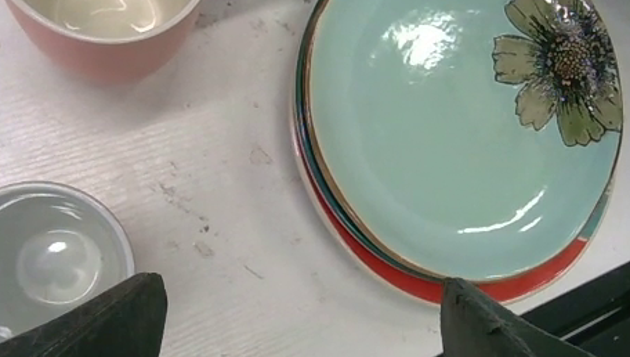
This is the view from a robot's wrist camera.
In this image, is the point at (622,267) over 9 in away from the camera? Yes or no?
yes
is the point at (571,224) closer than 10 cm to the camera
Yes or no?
no
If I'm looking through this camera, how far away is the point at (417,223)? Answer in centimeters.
34.0 cm
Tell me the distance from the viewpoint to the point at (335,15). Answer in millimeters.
316 mm
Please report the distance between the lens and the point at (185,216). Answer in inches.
12.5 in
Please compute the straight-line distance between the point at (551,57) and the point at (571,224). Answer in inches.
4.0 in
